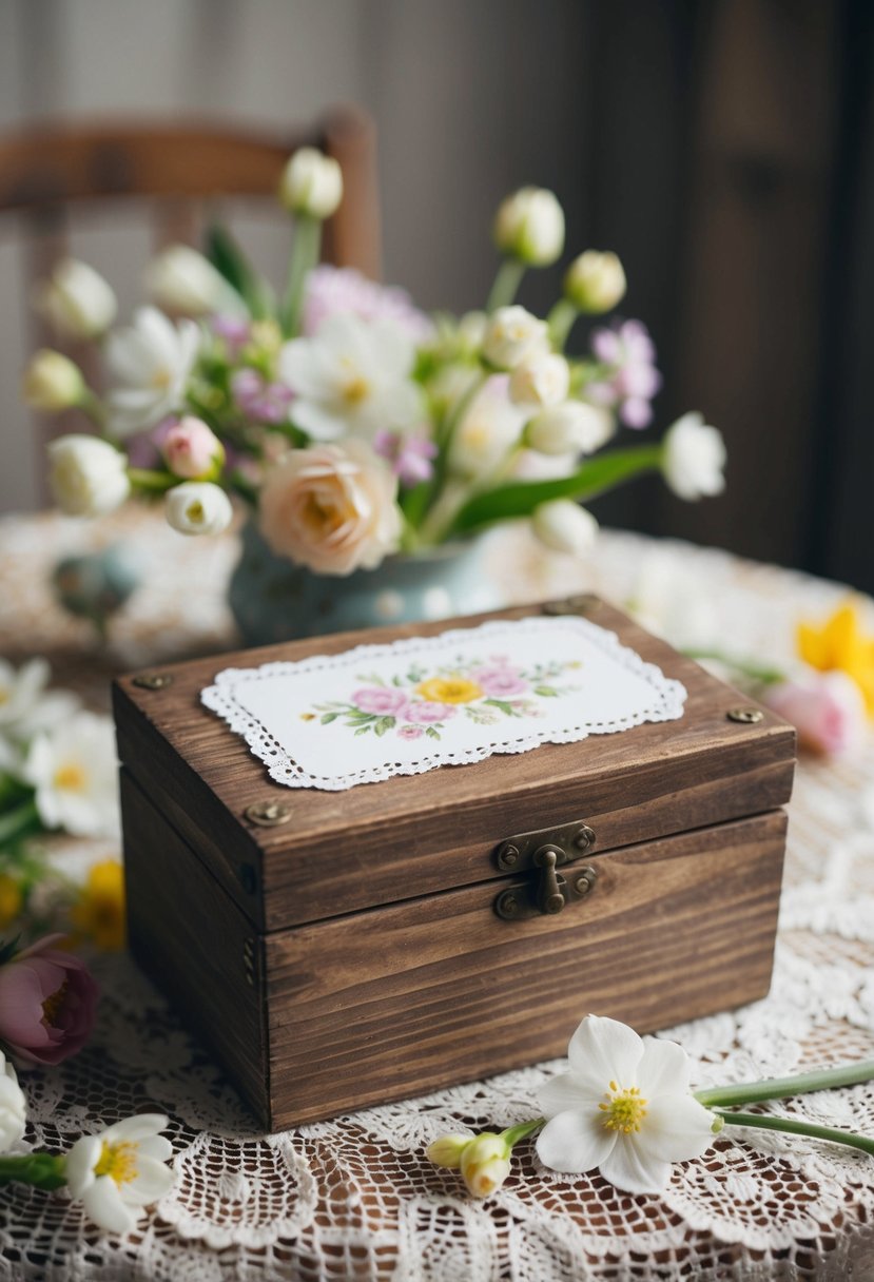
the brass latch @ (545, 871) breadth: 2.8 cm.
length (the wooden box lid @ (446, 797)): 21.2 cm.
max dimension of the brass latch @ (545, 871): 4.2 cm.
